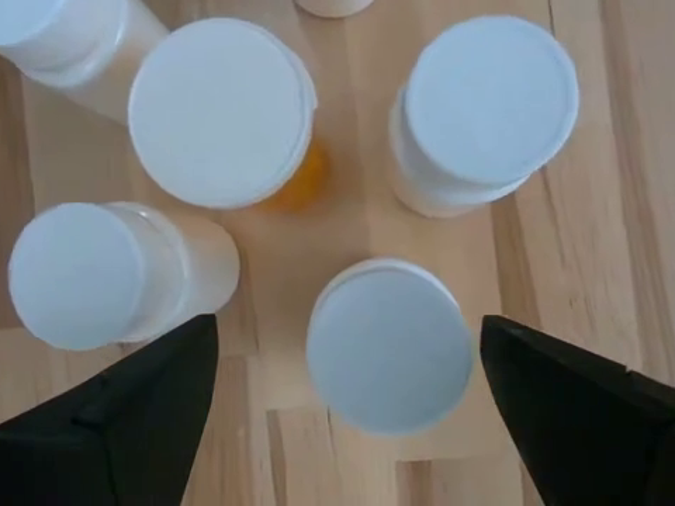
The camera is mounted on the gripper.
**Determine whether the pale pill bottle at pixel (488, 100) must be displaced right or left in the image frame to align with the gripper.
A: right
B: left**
B

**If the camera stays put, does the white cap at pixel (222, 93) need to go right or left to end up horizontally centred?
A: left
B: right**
B

